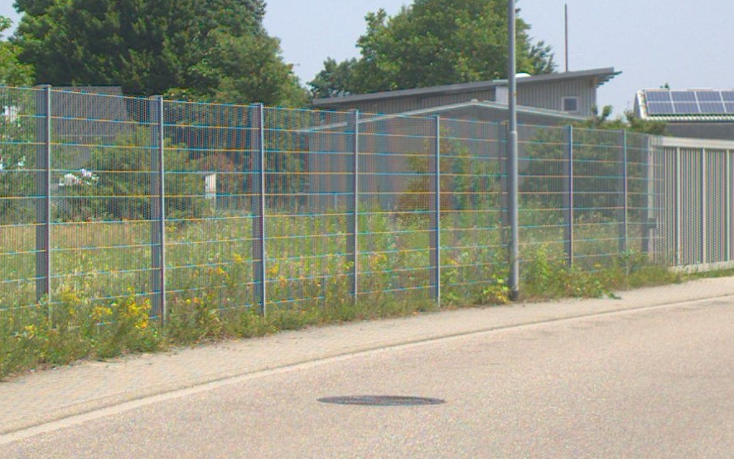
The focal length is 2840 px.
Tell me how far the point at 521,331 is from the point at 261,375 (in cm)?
664

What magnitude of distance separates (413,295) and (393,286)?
0.75ft

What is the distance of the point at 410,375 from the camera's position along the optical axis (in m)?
20.8

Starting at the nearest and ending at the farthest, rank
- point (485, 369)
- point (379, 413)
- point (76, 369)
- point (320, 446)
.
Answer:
point (320, 446) → point (379, 413) → point (76, 369) → point (485, 369)

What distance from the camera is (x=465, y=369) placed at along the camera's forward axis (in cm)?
2185

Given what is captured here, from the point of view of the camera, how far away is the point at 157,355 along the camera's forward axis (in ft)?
73.2

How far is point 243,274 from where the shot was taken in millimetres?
24899

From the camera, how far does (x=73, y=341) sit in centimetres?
2113

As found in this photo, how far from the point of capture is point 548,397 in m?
19.3

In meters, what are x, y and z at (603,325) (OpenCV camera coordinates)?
(2.33, 0.94, 28.04)

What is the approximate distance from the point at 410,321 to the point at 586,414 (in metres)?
9.40

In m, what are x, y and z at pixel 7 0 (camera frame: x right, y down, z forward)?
(-9.09, -5.74, 71.44)

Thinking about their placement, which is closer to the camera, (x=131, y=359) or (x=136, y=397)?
(x=136, y=397)

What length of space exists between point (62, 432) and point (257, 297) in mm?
8977

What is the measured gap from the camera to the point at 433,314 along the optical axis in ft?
95.1

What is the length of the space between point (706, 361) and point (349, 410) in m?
5.90

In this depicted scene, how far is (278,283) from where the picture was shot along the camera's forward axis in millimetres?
26095

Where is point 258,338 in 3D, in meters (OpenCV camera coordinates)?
(-0.93, 0.94, 24.55)

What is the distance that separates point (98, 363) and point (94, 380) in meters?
1.70

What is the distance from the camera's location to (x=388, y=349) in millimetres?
24202

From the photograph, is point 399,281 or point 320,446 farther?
point 399,281

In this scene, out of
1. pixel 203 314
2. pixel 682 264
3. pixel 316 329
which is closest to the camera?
pixel 203 314

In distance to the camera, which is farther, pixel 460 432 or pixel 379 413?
pixel 379 413
